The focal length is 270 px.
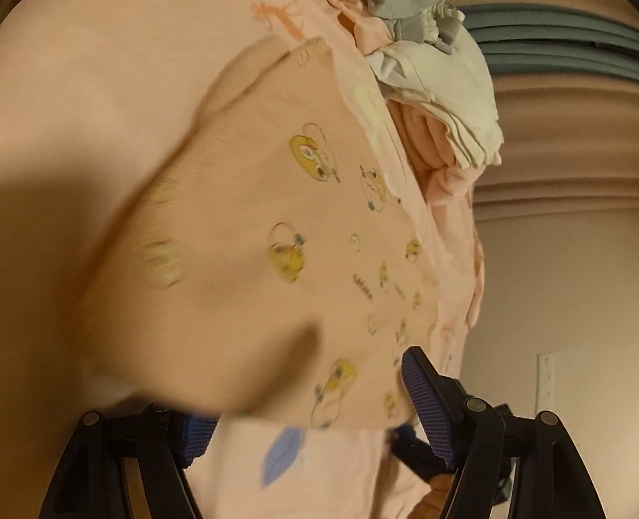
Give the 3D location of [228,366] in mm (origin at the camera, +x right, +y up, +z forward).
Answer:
(-34, -40, 93)

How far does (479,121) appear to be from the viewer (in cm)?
33.8

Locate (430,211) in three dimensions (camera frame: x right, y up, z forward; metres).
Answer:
(0.220, 0.097, 0.509)

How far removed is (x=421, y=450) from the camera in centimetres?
22.9

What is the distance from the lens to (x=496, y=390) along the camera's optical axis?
94.4cm

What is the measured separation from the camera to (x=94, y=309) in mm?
61

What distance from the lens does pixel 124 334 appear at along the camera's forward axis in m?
0.066

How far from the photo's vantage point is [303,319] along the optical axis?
13.4cm

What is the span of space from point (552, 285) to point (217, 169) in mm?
1578

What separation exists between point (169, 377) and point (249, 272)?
5.3cm

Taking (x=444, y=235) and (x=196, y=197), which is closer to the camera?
(x=196, y=197)

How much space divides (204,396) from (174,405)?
0.012 m

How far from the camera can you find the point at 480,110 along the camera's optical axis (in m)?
0.340

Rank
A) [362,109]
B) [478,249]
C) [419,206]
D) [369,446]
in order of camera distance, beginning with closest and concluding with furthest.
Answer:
[369,446], [362,109], [419,206], [478,249]

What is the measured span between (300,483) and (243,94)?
0.218 metres

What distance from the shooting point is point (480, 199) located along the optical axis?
1.375m

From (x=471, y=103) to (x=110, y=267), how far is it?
1.533 feet

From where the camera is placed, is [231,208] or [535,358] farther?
[535,358]

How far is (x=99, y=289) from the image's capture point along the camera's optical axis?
0.064 metres

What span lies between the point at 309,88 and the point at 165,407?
19.9 cm

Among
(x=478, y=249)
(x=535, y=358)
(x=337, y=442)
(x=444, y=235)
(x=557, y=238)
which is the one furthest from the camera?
(x=557, y=238)

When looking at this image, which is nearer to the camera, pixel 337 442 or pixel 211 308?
pixel 211 308

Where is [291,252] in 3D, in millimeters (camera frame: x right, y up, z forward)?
(-14, 3, 135)
